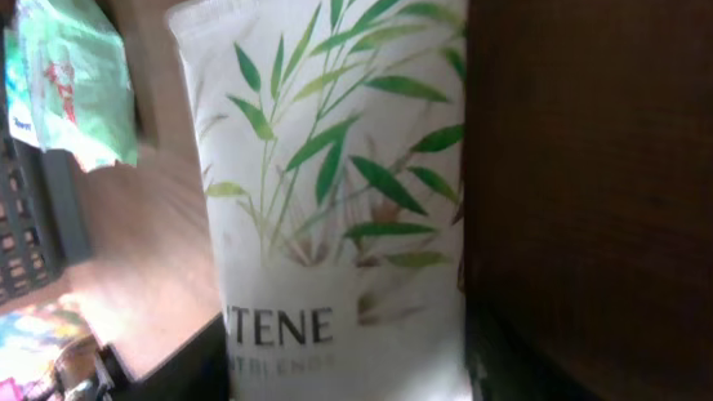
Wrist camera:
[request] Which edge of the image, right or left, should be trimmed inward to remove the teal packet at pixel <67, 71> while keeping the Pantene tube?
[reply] left
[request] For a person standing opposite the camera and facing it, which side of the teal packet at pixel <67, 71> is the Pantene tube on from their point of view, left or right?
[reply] left
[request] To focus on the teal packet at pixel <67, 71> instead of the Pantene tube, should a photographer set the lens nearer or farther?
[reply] farther
